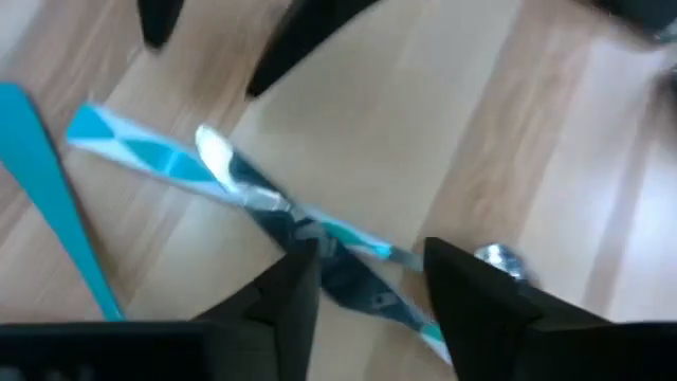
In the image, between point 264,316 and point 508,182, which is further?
point 508,182

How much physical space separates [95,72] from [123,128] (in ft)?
0.074

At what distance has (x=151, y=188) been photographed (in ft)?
0.404

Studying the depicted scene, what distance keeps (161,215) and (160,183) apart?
0.45 inches

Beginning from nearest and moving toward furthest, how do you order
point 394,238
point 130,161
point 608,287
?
point 130,161
point 394,238
point 608,287

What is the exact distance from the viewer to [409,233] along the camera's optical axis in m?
0.145

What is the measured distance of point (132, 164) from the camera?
12.2cm

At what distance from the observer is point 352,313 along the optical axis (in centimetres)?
13.6

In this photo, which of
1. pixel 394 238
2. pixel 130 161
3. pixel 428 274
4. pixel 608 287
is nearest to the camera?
pixel 428 274

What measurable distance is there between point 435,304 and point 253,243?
2.74 inches

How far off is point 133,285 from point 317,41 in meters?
0.102

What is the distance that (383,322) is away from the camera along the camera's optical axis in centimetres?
13.9

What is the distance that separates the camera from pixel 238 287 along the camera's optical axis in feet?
0.417

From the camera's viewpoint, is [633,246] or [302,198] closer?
[302,198]

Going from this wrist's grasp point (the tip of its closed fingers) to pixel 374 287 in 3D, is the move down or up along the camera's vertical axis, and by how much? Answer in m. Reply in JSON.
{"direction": "down", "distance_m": 0.019}

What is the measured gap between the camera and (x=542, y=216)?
161 mm

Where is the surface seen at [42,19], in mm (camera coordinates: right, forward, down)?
(-105, 120, -61)

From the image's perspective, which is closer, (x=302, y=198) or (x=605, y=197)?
(x=302, y=198)

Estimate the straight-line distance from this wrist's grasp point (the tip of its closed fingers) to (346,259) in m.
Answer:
0.029

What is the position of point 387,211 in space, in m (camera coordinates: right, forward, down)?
(0.019, 0.144, 0.007)

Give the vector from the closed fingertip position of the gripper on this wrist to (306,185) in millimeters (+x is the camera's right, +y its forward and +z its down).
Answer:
(-24, 27, -22)

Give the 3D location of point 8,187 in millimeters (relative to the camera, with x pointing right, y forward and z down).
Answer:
(-111, 113, -2)

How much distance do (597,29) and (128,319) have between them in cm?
25.4

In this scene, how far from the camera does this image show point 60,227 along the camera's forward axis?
115 mm

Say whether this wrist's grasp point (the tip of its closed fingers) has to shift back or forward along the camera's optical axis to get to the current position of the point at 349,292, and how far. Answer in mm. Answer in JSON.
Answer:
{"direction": "forward", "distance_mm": 26}

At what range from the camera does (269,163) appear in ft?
0.439

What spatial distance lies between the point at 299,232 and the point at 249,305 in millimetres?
70
